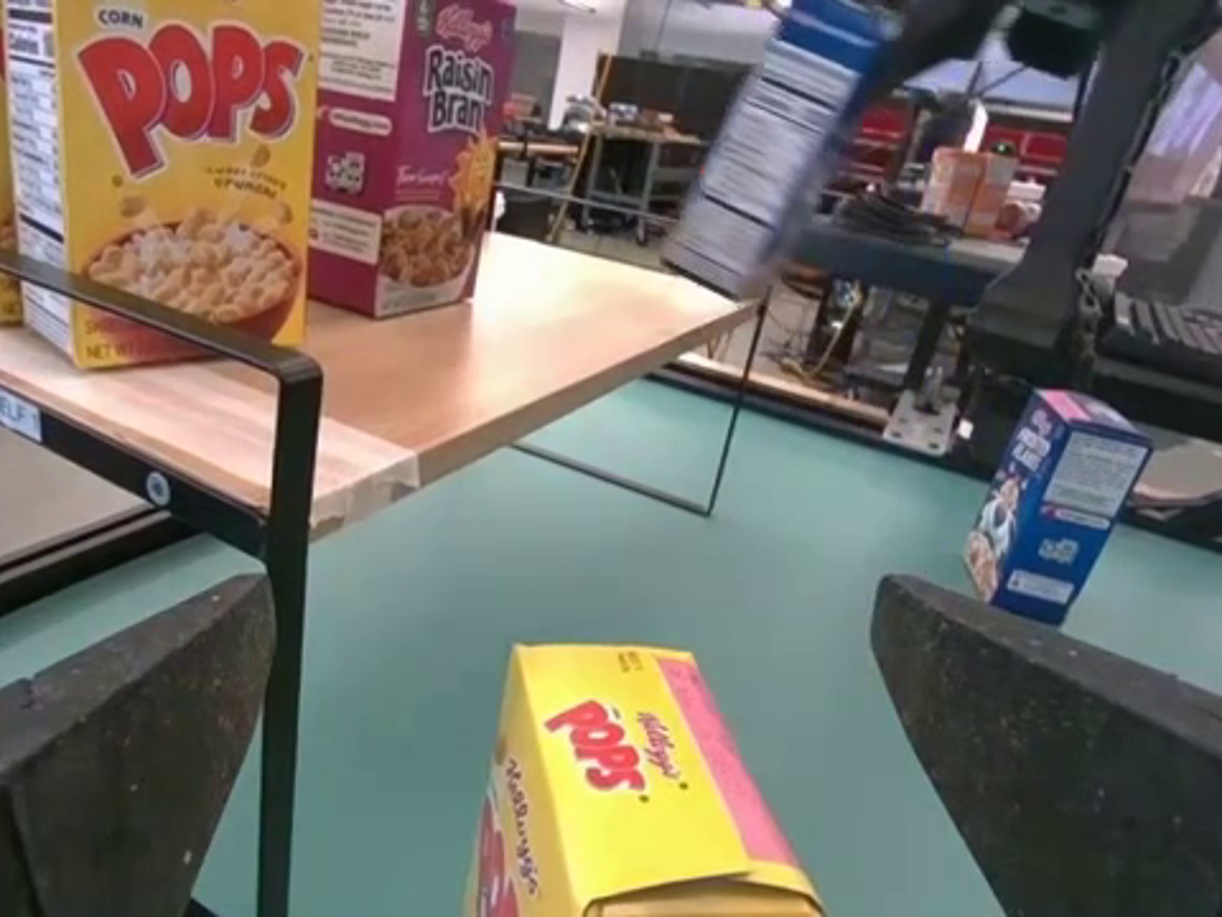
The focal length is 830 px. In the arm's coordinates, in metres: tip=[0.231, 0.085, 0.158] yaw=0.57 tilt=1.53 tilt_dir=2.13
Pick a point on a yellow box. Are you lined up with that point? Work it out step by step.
Yellow box: pixel (637, 790)
Spot straight below the gripper: below the image
Error right in the image ≈ 0.021 m
Error up in the image ≈ 0.020 m
Image right, in the arm's axes = (cos(yaw), sin(yaw)) = (cos(0.57), sin(0.57)) = (0.842, 0.540)
Image up, in the arm's axes = (-sin(yaw), cos(yaw)) = (-0.540, 0.842)
Move = error right × image right + error up × image up = 0.021 × (0.842, 0.540) + 0.020 × (-0.540, 0.842) = (0.007, 0.028) m
New position = tip + move = (0.231, 0.085) + (0.007, 0.028) = (0.238, 0.113) m
Length of the move = √(0.007² + 0.028²) = 0.029 m
Lined up (within 0.02 m)? 0.029 ≥ 0.02, so no
